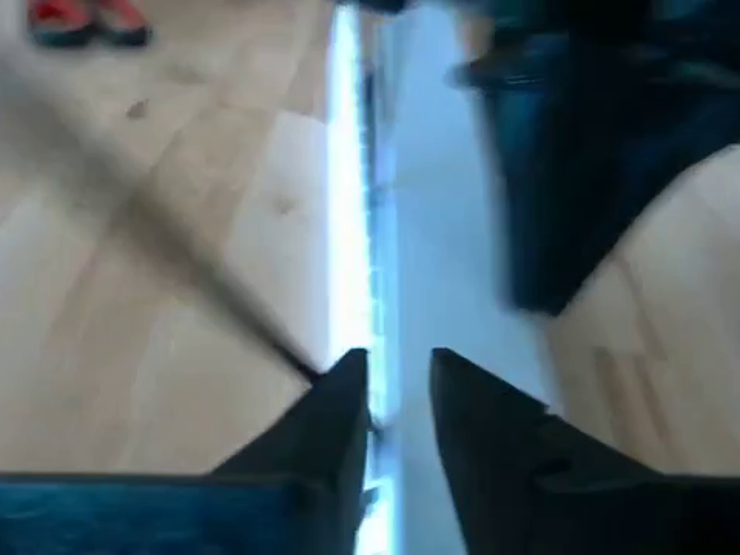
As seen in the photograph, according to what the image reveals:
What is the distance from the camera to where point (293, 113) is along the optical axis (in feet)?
1.00

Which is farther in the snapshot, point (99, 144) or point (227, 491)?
point (99, 144)

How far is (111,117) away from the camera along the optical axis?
25.8 cm

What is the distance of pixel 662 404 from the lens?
228 millimetres

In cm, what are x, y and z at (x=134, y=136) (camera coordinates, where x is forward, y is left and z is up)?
(25.2, 12.1, 7.3)

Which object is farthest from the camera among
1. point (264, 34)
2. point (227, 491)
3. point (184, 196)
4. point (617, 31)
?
point (264, 34)

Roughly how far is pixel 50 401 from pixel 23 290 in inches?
1.92

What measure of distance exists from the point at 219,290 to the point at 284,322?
30 mm

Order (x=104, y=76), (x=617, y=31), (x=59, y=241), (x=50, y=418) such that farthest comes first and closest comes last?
(x=104, y=76)
(x=59, y=241)
(x=50, y=418)
(x=617, y=31)

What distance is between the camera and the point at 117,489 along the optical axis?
0.109 ft

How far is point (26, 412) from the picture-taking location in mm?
152

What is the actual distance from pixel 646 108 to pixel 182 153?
208mm

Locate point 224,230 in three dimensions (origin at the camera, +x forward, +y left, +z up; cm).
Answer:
(22.6, 6.7, 2.1)

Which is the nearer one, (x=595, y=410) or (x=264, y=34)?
(x=595, y=410)

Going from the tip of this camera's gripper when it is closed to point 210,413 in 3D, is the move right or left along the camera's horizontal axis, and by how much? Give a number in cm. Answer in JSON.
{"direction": "left", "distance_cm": 6.1}

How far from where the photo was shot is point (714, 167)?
415 mm

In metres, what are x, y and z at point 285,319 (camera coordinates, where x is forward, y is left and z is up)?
(0.203, 0.034, -0.017)

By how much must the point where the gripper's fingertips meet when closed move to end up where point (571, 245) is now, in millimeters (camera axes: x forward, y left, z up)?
(43, -55, 30)

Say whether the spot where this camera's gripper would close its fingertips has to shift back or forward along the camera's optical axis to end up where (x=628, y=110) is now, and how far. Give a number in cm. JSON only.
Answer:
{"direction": "forward", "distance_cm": 2.6}

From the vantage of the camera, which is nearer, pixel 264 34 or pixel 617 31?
pixel 617 31

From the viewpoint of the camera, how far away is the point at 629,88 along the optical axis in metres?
0.13

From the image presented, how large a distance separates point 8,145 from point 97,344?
0.403 ft

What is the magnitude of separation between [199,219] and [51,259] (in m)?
0.06

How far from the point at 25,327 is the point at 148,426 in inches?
2.33

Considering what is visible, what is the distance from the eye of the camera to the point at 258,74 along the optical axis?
323 mm

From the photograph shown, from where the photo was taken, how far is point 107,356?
0.17 metres

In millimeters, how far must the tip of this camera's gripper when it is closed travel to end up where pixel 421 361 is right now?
89
